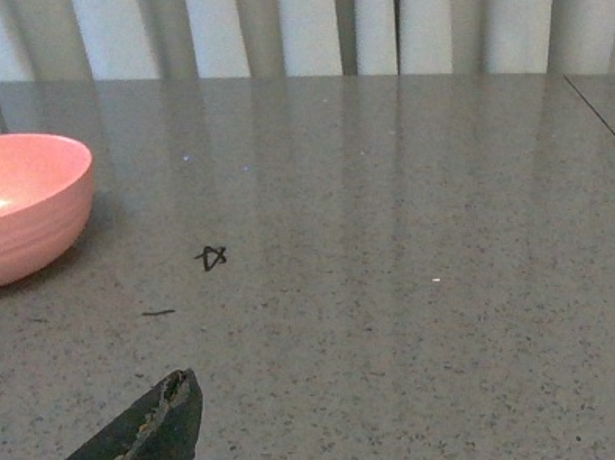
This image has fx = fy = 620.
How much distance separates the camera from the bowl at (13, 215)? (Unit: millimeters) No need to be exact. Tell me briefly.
Looks like 305 millimetres.

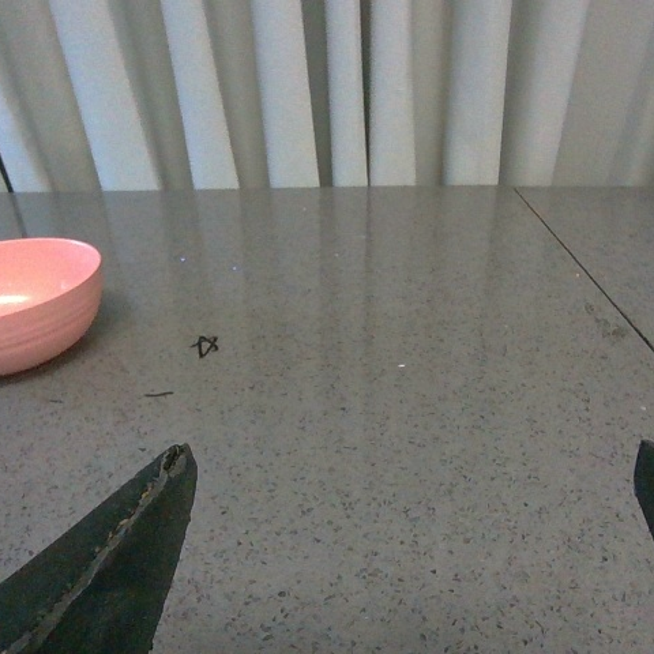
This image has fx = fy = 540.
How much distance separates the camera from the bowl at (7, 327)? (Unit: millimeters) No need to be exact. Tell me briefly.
Looks like 300 millimetres.

